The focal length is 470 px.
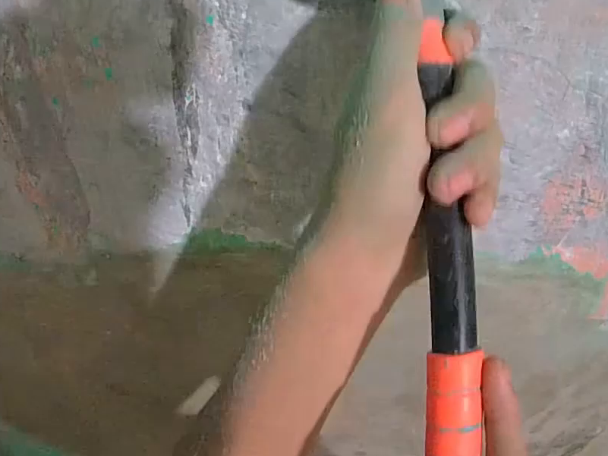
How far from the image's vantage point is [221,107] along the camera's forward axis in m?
0.27

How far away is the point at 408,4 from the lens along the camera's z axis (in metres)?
0.17

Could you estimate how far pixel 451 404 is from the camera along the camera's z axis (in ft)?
0.56

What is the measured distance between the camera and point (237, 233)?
33.8cm

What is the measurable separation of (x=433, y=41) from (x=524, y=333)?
351 millimetres

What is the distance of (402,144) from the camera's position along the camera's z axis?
0.558 feet

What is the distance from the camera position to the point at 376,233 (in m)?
0.18

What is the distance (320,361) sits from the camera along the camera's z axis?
0.726ft

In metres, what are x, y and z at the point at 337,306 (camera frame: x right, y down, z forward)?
(0.015, 0.034, 0.203)

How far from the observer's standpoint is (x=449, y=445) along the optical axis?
0.17 m

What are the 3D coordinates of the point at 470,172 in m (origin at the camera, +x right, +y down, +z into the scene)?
(0.063, -0.020, 0.167)

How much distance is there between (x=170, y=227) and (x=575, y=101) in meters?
0.30

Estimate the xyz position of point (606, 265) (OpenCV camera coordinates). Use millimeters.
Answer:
(282, 39, 369)

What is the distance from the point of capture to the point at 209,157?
0.972 feet
